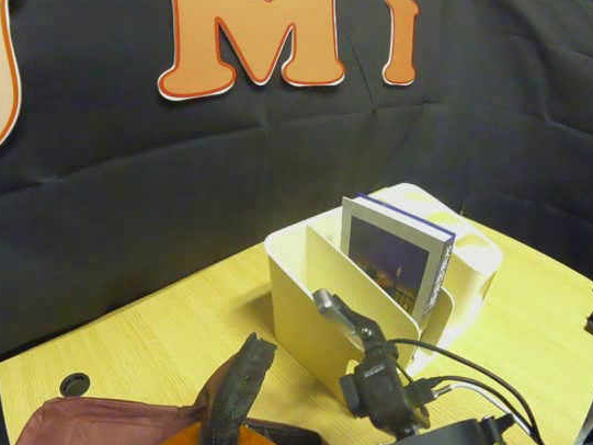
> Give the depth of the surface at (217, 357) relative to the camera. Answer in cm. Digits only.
50.9
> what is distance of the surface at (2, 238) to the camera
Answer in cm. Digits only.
36.5
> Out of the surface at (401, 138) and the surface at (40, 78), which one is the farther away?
surface at (401, 138)
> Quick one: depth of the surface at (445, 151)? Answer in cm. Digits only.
108.6
